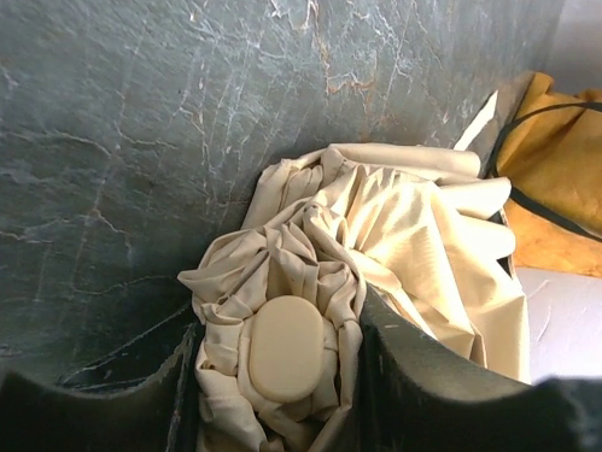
- What depth does the camera see the umbrella at (407, 226) at?
- 14.7cm
- the depth at point (374, 40)?
- 17.3cm
- Need depth of point (109, 318) from the camera.
- 11.2cm
- Distance of point (91, 66) from the lens?
- 8.2cm
- How far off is the umbrella at (407, 226) from point (109, 318)?
- 8.9cm
- how far apart point (510, 165) and point (374, 40)
- 51.0cm
- does the camera sit more than 20cm from point (381, 222)
Reply YES or NO.
- NO
- Which is at a greater distance from the camera, point (510, 165) or point (227, 269)?
- Point (510, 165)
